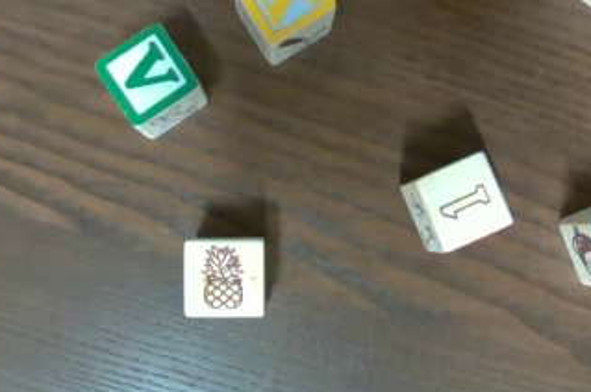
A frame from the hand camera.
Leave the rightmost of the two items and take the other. Which one gets taken, the green-lettered cube at pixel x=147, y=73 or the yellow-topped cube at pixel x=286, y=6?
=> the green-lettered cube
In the camera's view, should the gripper head left or right to get from the yellow-topped cube at pixel x=286, y=6 to the green-lettered cube at pixel x=147, y=73?
=> left
Treating the picture as a map oriented with south at the top, which is further south: the pineapple block at pixel x=221, y=259 or the green-lettered cube at pixel x=147, y=73?
=> the green-lettered cube
